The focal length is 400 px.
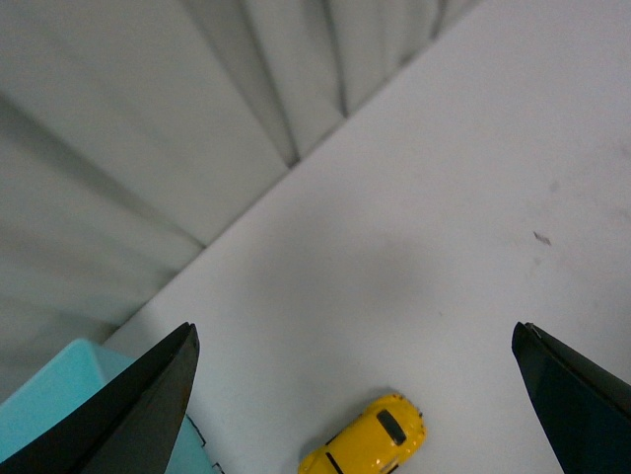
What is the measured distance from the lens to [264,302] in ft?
1.30

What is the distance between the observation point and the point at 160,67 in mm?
257

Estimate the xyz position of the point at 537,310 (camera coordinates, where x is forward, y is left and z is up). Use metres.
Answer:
(0.323, -0.184, -0.056)

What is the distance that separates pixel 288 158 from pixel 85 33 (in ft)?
0.81

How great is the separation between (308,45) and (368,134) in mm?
142

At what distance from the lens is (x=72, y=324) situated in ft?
1.25

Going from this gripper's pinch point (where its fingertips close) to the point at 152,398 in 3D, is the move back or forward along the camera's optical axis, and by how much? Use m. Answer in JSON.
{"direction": "back", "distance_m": 0.025}

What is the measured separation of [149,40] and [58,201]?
5.46 inches

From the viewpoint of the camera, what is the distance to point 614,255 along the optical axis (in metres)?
0.32

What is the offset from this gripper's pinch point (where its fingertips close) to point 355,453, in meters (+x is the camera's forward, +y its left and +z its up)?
(0.174, -0.020, -0.127)

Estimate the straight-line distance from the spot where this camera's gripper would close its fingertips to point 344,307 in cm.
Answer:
27.4

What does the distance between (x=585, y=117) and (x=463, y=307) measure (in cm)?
23.0

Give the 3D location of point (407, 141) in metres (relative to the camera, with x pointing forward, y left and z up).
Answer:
(0.437, -0.103, 0.112)

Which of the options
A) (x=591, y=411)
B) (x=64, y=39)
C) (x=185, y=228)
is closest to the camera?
(x=591, y=411)

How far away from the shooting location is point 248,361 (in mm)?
373

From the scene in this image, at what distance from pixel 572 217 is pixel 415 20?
259mm

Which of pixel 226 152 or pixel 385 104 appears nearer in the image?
pixel 226 152

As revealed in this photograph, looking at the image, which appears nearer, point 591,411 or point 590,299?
point 591,411

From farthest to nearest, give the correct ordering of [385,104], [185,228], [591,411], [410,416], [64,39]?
[385,104] → [185,228] → [410,416] → [64,39] → [591,411]

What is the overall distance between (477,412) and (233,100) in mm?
314

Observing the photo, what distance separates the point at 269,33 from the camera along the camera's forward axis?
0.30 meters

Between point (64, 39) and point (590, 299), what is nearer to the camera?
point (64, 39)

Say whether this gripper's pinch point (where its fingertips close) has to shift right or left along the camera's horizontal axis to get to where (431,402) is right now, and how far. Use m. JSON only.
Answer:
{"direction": "right", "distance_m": 0.085}

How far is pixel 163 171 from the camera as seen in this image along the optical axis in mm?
321

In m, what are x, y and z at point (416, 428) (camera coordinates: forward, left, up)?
(0.292, -0.076, -0.138)

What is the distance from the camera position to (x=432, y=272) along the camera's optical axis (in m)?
0.36

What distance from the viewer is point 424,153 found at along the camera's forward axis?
0.42 m
